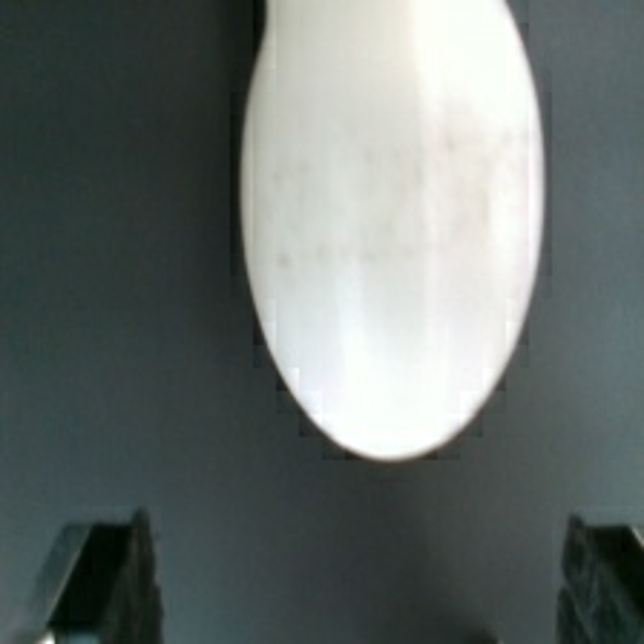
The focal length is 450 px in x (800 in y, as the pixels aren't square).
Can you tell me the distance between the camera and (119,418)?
13.0 centimetres

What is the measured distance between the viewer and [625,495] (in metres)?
0.148

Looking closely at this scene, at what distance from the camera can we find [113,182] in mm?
120

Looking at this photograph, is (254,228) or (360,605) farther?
(360,605)

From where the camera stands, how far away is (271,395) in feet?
0.435

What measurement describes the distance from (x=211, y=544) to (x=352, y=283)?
8.9 cm

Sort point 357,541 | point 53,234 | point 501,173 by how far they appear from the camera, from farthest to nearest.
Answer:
point 357,541 → point 53,234 → point 501,173

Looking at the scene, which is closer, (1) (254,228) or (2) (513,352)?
(1) (254,228)

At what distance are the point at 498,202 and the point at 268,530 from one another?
3.72 inches

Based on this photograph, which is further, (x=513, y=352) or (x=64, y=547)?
(x=513, y=352)

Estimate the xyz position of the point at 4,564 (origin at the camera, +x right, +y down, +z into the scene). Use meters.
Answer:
(-0.095, 0.041, 0.134)

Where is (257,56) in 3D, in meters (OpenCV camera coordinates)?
(-0.018, -0.038, 0.117)

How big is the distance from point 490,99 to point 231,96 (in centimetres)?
7.1

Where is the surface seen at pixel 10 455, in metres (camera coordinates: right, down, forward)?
(-0.090, 0.022, 0.129)

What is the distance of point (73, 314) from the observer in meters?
0.124

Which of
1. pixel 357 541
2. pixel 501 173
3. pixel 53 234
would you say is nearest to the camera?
pixel 501 173

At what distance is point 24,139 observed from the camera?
116 millimetres

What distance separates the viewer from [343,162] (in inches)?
2.69

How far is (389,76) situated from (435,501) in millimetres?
95

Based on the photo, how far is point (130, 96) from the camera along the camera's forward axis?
117mm

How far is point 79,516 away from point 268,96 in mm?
100

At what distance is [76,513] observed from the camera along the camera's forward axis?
133 millimetres

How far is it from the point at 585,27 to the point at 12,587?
0.187 meters
